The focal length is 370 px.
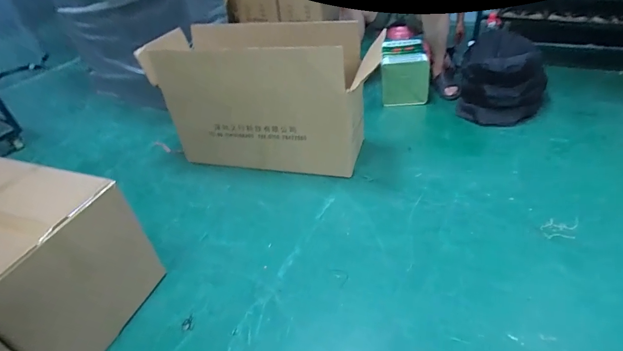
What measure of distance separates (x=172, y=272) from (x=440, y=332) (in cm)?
83.3

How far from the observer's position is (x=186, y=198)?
144.2cm

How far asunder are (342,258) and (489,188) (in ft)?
2.047

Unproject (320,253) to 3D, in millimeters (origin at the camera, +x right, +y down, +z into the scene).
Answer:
(29, 255, 1202)

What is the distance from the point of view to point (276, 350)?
3.191 ft

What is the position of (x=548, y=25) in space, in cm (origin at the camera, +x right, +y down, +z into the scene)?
(128.9, -81.3, 199.3)

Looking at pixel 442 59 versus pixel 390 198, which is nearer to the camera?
pixel 390 198

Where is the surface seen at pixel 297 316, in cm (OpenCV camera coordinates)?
(-3.8, 39.8, 103.8)

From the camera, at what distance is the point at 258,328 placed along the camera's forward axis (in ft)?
3.350

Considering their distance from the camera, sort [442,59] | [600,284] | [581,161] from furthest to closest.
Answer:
1. [442,59]
2. [581,161]
3. [600,284]

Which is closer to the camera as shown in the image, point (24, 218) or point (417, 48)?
point (24, 218)

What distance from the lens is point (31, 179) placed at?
3.955 ft

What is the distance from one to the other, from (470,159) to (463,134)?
0.597ft

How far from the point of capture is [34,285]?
0.783m

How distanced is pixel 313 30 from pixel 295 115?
1.166ft

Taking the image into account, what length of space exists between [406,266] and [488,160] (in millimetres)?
655

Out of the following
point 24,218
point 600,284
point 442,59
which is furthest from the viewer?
point 442,59

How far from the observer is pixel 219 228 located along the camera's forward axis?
4.309 feet

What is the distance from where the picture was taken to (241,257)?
1207 millimetres

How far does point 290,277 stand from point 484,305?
55.8 centimetres

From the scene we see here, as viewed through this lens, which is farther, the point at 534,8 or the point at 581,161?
the point at 534,8

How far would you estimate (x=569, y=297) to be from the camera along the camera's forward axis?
39.44 inches

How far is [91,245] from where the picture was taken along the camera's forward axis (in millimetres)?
900
